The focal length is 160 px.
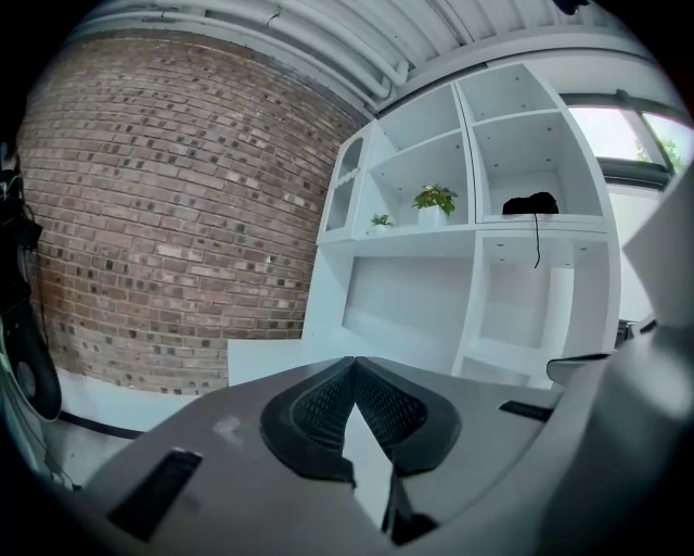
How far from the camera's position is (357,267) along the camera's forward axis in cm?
99.0

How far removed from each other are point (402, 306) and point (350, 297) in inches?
14.32

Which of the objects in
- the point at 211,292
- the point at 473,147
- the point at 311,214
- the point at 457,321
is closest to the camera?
the point at 473,147

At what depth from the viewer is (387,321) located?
781 mm

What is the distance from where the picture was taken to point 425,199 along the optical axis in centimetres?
40.4

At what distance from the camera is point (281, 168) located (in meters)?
0.757

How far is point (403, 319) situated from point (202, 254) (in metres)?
0.962

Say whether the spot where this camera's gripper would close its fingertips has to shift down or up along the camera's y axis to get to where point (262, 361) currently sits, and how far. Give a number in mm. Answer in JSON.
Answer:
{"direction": "down", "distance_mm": 254}

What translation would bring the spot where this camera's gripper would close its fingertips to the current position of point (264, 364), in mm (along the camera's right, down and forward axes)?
(-316, 255, 395)

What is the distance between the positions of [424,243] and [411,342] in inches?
17.26

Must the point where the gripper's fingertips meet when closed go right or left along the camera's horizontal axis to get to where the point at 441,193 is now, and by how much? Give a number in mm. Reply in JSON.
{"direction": "right", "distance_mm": 232}

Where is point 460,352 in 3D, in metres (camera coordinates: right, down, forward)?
(0.217, 0.149, 0.274)

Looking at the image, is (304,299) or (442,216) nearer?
(442,216)

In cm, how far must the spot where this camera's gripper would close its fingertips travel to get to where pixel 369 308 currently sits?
78.8

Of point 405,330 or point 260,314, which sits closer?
point 405,330

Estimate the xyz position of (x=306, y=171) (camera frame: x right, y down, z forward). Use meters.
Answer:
(-0.260, -0.625, 0.849)

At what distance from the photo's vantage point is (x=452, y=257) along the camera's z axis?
1.865 feet

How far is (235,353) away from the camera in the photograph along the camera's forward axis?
1.670 feet

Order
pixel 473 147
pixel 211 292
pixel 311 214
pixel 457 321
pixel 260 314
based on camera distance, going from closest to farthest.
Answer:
pixel 473 147, pixel 457 321, pixel 211 292, pixel 260 314, pixel 311 214

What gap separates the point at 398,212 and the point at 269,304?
2.634 feet

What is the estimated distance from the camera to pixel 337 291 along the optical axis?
2.982 feet

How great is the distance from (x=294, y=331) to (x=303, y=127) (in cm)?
125.0

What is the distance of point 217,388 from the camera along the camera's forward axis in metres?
0.633

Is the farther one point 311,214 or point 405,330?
point 311,214

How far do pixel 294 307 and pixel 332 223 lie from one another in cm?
51.3

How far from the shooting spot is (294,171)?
804 mm

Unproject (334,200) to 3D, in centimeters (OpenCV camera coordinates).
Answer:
(-7.9, -37.9, 76.1)
